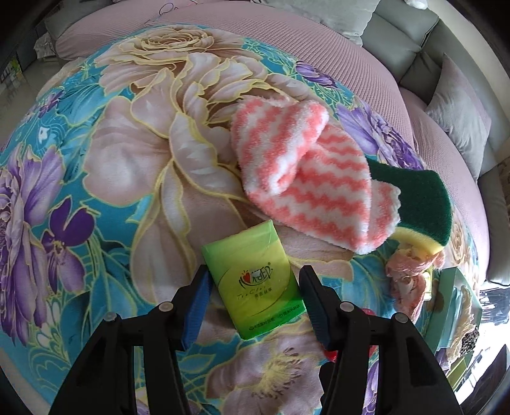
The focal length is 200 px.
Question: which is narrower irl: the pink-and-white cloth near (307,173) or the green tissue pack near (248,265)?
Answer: The green tissue pack

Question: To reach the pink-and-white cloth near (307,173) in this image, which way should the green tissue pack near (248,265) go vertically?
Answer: Up

